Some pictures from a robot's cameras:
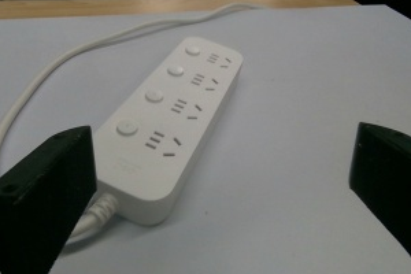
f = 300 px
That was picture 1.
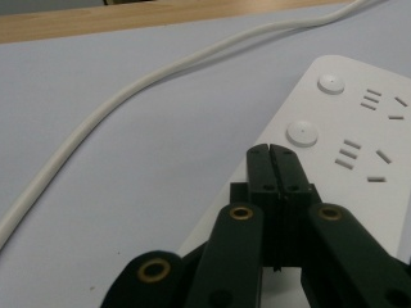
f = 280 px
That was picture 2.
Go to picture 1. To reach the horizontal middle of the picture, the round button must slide right.
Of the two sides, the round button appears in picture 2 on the right.
